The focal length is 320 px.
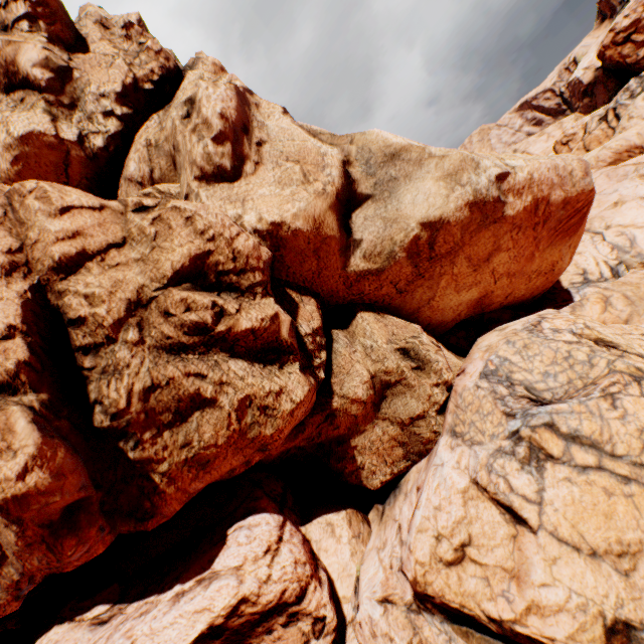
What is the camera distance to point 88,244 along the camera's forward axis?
21.7 ft

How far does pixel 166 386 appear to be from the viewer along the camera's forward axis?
22.5 ft

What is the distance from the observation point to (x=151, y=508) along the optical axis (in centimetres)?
785

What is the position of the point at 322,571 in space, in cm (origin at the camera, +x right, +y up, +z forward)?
(1, -725, 938)

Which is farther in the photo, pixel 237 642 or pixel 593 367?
pixel 237 642

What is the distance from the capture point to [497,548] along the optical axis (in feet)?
20.7

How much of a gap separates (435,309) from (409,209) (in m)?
3.54

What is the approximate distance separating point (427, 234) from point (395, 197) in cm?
128

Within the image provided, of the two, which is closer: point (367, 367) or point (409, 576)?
point (409, 576)

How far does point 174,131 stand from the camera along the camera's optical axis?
30.2 ft

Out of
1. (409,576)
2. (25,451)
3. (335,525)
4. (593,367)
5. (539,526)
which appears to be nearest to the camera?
(25,451)

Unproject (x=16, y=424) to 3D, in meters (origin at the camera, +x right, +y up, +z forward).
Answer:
(-4.99, -1.67, 5.27)

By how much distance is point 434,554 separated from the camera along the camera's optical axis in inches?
259

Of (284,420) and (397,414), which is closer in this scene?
(284,420)

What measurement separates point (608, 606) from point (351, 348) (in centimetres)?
689

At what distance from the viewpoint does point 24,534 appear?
219 inches

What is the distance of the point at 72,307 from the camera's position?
646 cm

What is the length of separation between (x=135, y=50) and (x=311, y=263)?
12.5 m

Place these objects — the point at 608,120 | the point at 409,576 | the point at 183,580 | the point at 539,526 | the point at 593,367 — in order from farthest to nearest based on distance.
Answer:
the point at 608,120
the point at 183,580
the point at 593,367
the point at 409,576
the point at 539,526

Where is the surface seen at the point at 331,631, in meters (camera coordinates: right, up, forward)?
(0.26, -8.35, 8.69)

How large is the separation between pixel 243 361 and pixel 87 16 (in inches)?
617

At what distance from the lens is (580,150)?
119 feet

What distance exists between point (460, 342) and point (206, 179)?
30.9ft
